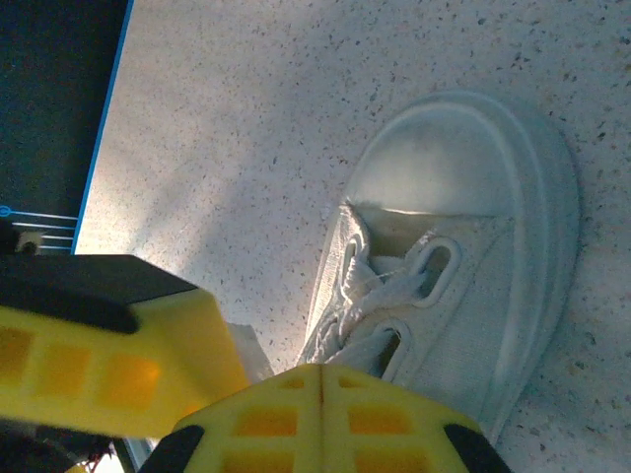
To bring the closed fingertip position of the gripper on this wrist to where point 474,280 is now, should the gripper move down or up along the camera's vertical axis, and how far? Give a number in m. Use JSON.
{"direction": "up", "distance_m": 0.022}

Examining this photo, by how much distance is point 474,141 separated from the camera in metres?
0.124

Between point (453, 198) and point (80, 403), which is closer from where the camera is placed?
point (80, 403)

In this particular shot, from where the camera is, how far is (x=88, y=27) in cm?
54.0

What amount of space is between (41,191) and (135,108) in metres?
0.256

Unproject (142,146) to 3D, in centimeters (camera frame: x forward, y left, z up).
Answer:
(44.1, 20.0, 10.8)

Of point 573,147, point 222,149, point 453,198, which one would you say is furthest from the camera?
point 222,149

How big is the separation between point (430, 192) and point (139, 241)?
37.5 cm

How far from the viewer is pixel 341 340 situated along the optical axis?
133mm

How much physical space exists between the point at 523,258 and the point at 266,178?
193mm

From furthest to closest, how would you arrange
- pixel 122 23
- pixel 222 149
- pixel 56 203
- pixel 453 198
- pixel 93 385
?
pixel 56 203 > pixel 122 23 > pixel 222 149 > pixel 453 198 > pixel 93 385

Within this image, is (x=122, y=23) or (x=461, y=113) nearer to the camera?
(x=461, y=113)

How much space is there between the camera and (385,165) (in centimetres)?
14.5

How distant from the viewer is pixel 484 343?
12.0cm

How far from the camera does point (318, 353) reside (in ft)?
0.451

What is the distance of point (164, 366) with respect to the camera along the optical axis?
7.9 cm

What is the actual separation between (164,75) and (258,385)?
1.396 ft

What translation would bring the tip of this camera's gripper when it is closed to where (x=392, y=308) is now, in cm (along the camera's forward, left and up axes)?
(3.4, -2.4, 1.2)

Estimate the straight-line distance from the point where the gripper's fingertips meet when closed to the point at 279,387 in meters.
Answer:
0.019

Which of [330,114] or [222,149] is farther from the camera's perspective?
[222,149]

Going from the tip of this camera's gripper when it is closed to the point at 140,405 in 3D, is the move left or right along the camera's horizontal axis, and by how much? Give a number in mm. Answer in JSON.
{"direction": "left", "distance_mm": 38}

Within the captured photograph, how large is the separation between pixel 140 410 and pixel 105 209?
0.500 m

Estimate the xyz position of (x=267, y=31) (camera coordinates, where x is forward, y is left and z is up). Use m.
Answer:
(0.291, 0.037, 0.159)

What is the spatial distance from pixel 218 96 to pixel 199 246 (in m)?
0.131

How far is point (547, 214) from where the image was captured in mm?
120

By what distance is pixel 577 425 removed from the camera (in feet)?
0.456

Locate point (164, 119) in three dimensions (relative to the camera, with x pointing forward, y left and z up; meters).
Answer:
(0.406, 0.162, 0.128)
